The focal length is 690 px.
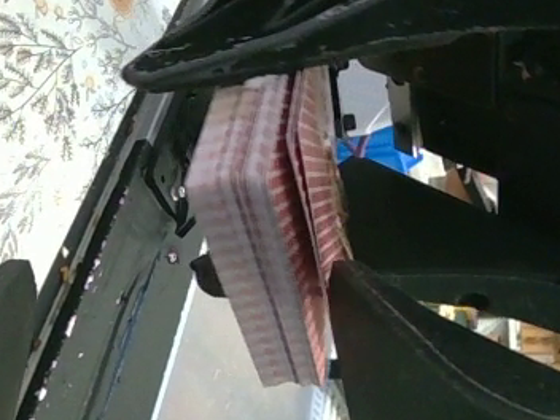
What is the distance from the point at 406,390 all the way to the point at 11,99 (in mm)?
362

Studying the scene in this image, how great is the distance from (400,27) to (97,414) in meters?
0.381

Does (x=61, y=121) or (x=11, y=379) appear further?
(x=61, y=121)

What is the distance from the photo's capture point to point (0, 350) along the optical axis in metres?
0.117

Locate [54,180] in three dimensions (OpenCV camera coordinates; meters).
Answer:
(-0.148, -0.019, 0.435)

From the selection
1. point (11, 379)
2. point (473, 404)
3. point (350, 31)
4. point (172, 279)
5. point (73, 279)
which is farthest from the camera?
point (172, 279)

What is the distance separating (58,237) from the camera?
0.433 m

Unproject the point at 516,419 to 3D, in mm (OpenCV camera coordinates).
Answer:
(22, 20, 70)

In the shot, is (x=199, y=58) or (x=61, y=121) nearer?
(x=199, y=58)

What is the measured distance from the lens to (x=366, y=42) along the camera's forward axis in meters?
0.150

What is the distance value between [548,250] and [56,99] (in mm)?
343

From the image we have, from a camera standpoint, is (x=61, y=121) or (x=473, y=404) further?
(x=61, y=121)

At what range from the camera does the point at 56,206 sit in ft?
1.420

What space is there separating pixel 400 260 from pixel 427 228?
1.4 cm

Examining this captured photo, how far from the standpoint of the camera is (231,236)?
0.137 metres

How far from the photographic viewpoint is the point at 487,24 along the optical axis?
146 mm

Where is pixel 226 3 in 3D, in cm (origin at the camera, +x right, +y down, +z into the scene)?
(-1.4, -5.3, 17.3)

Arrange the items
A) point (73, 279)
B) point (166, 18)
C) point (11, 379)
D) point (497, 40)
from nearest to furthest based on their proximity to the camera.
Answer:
point (11, 379) → point (497, 40) → point (73, 279) → point (166, 18)

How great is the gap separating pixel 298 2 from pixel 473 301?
9.7 centimetres

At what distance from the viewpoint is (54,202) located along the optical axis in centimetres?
43.3

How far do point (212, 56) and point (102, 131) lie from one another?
35.8cm

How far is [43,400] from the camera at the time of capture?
1.330 ft

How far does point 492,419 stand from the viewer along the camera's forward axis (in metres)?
0.075
